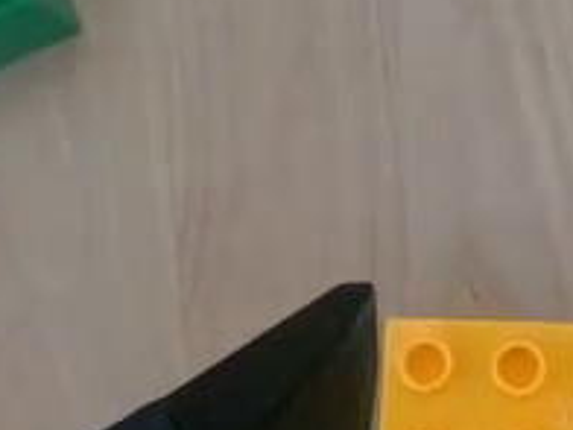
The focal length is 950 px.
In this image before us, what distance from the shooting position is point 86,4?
0.211 m

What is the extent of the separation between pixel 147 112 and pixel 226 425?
0.449 ft

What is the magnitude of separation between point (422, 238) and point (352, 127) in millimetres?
27

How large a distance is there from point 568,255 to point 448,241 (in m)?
0.024

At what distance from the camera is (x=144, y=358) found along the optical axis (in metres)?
0.197

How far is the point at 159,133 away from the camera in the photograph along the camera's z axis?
202mm

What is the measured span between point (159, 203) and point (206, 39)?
0.115 feet

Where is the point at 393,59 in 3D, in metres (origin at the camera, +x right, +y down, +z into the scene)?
(0.022, -0.032, 0.192)

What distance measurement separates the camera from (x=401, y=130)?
0.622ft

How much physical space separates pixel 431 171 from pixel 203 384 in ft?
0.370

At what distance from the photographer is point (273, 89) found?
198mm

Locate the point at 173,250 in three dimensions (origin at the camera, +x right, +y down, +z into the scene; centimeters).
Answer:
(-2.1, 0.7, 19.8)

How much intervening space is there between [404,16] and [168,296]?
73mm

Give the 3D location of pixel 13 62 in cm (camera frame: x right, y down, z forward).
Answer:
(-5.5, -3.2, 21.3)

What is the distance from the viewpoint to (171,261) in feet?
0.650

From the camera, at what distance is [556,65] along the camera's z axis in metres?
0.183

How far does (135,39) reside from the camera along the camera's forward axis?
207mm

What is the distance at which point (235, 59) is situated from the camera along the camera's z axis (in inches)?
7.89
